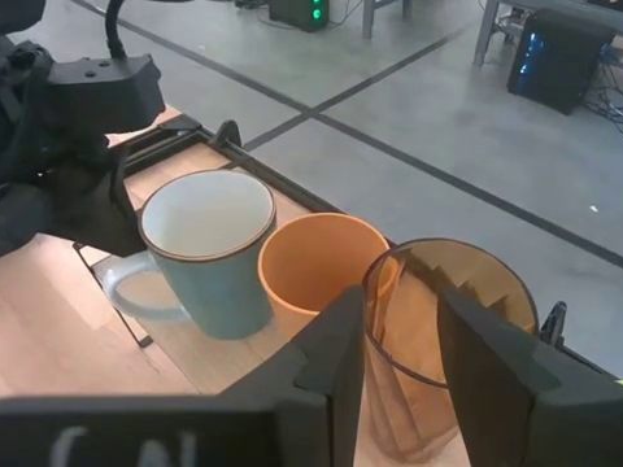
<question>Which way, left or right in the camera's view, would the amber tumbler @ x=436, y=263 move if kicked on the side turned away from the orange cup @ x=321, y=251? Format: JSON</question>
<answer>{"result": "left"}</answer>
<question>Tallying items from right to left across the image, does the amber tumbler @ x=436, y=263 get tallied before the orange cup @ x=321, y=251? Format: JSON</question>
<answer>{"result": "yes"}</answer>
